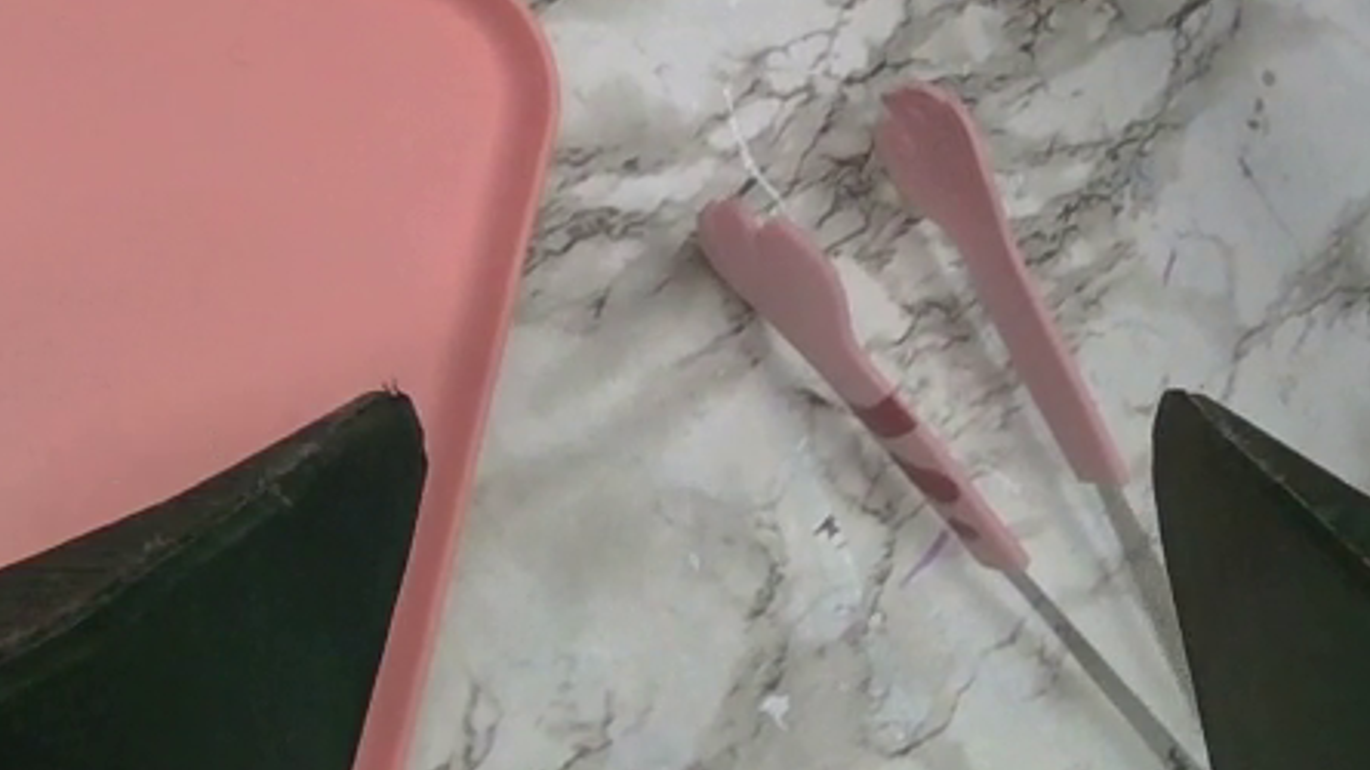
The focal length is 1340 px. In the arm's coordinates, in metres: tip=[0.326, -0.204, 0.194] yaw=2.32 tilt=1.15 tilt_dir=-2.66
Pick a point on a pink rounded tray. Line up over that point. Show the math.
Pink rounded tray: at (41, 137)
Going straight down, the gripper lands at: (413, 477)
Gap right in the picture ≈ -0.080 m
Gap up in the picture ≈ 0.067 m
Picture right, in the arm's axes = (cos(yaw), sin(yaw)) = (cos(2.32), sin(2.32)) = (-0.681, 0.732)
Picture up, in the arm's axes = (-sin(yaw), cos(yaw)) = (-0.732, -0.681)
Move = gap right * picture right + gap up * picture up = -0.080 * (-0.681, 0.732) + 0.067 * (-0.732, -0.681) = (0.005, -0.104) m
Goal = tip + move = (0.326, -0.204) + (0.005, -0.104) = (0.331, -0.308) m
Distance to move = sqrt(0.005^2 + (-0.104)^2) = 0.104 m
Lined up already (within 0.02 m)? 0.104 >= 0.02, so no
